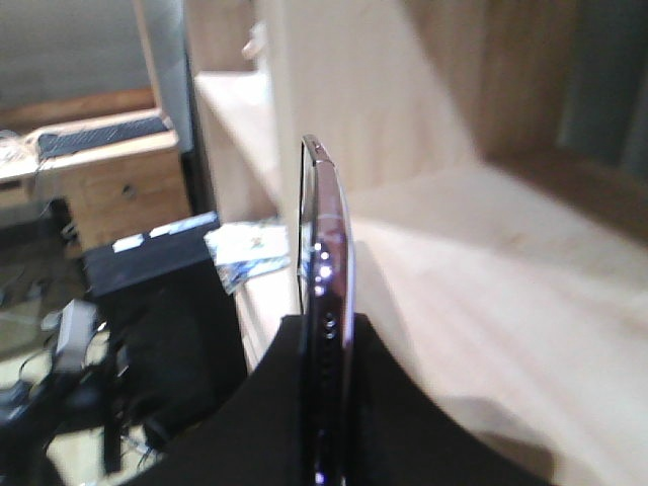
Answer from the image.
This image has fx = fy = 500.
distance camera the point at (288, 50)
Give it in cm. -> 38.6 centimetres.
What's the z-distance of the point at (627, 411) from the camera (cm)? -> 24.6 centimetres.
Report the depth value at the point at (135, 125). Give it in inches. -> 75.4 inches.
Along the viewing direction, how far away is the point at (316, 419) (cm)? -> 8.6 centimetres.
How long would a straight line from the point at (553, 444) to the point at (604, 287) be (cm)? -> 13.8 centimetres.
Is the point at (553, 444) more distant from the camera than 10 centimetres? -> Yes.
